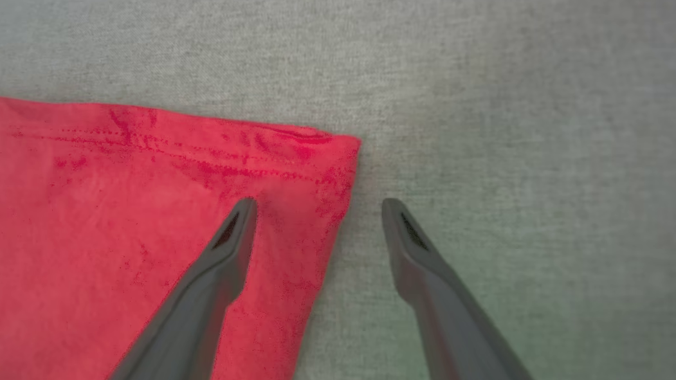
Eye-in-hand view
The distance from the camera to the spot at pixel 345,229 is 13 centimeters.
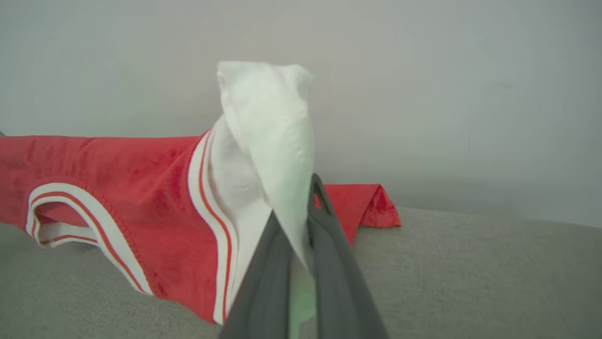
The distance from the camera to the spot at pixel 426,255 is 22 centimeters.
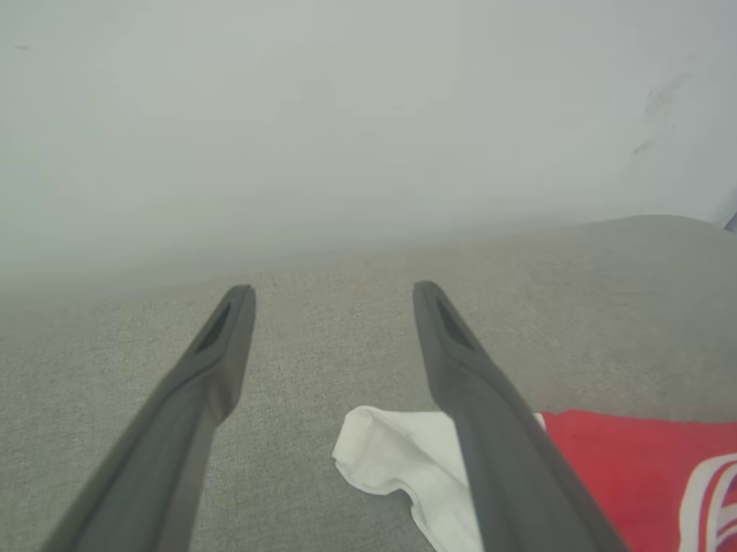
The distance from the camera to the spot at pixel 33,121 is 35 centimeters.
